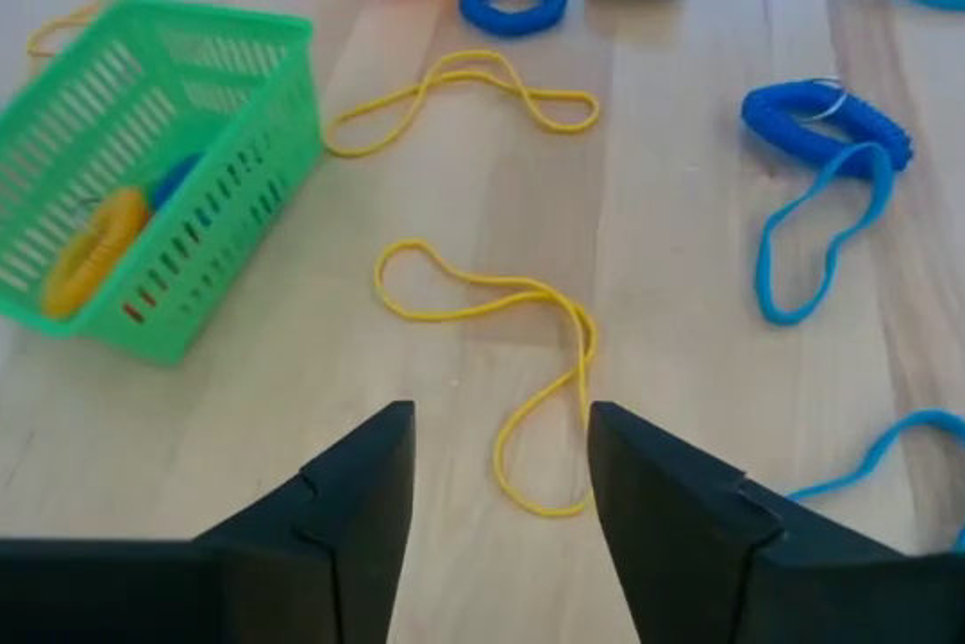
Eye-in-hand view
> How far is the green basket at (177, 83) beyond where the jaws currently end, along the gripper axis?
21.3 cm
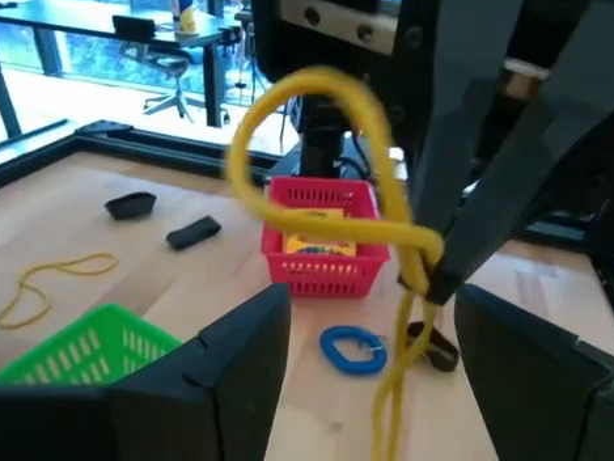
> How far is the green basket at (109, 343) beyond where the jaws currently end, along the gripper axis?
15.2 cm
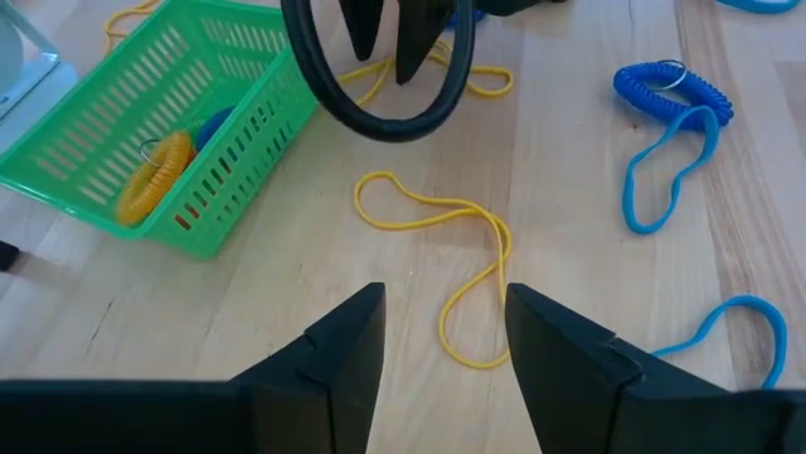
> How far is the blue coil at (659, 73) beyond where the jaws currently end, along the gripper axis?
15.0 cm
